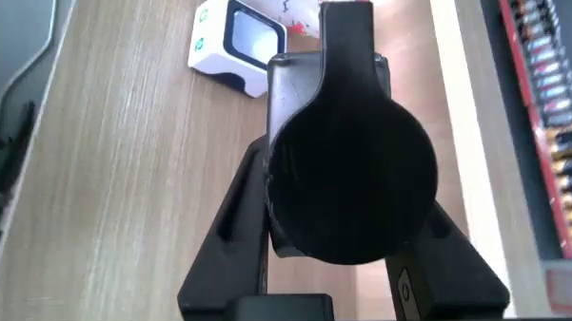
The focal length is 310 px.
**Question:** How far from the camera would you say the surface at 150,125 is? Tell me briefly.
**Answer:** 33.4 centimeters from the camera.

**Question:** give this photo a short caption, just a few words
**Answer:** robot gripper over a wooden surface

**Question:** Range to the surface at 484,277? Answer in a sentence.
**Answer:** I'd estimate 7.0 centimeters.

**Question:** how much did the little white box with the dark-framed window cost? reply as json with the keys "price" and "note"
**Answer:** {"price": null, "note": "can't tell the price from the photo"}

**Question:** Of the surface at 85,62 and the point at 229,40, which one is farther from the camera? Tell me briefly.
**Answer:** The point at 229,40, by depth.

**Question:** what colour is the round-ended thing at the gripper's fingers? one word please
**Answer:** black

